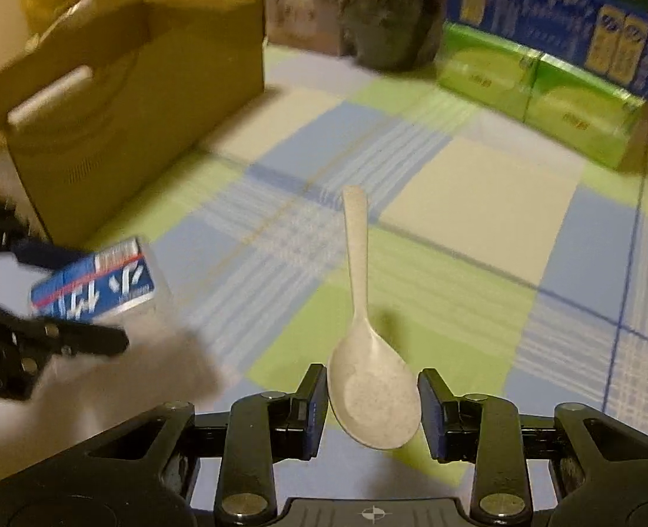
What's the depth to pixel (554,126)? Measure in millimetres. 452 mm
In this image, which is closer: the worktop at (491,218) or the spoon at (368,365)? the spoon
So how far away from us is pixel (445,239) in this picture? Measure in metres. 0.356 m
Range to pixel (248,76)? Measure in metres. 0.496 m
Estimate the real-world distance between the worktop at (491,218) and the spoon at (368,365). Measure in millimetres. 271 mm
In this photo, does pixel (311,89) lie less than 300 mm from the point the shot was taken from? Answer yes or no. no
